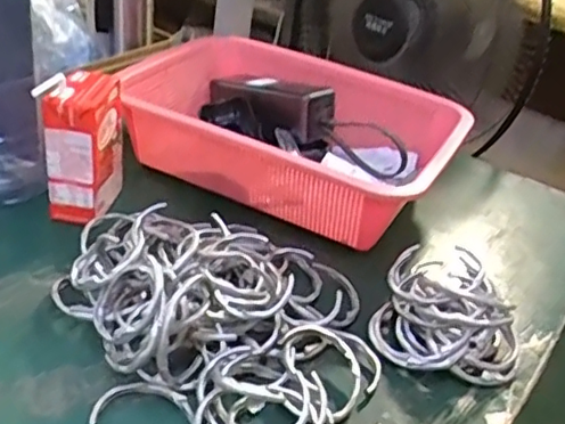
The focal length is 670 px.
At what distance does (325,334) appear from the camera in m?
0.450

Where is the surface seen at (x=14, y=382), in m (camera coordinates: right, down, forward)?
(-0.163, 0.104, 0.404)

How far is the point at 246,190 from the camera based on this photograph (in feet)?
1.881

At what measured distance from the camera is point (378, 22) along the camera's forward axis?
2.745ft

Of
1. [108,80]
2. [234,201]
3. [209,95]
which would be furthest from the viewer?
[209,95]

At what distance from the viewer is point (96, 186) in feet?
1.727

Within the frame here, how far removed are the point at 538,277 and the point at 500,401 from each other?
170mm

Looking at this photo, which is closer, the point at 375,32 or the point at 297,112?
the point at 297,112

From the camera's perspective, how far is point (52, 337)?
1.433 ft

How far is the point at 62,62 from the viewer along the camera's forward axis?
68.1cm

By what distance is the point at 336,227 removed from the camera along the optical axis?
1.802 feet

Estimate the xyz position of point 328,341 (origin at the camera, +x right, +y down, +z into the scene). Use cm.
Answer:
(3.1, 8.7, 45.3)

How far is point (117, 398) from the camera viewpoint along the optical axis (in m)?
0.399

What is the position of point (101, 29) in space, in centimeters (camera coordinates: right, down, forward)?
(-19.4, -19.6, 71.7)

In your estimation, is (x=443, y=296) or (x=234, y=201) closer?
(x=443, y=296)

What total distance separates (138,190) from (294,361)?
0.275m

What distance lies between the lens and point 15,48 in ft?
1.748

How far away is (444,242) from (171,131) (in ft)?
0.841

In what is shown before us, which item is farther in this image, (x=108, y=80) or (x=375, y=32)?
(x=375, y=32)

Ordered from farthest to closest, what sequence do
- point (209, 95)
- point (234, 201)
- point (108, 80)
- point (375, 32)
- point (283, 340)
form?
point (375, 32), point (209, 95), point (234, 201), point (108, 80), point (283, 340)

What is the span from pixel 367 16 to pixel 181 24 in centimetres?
144.6

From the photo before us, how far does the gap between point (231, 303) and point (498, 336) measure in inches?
7.71

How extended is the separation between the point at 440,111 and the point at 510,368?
272mm
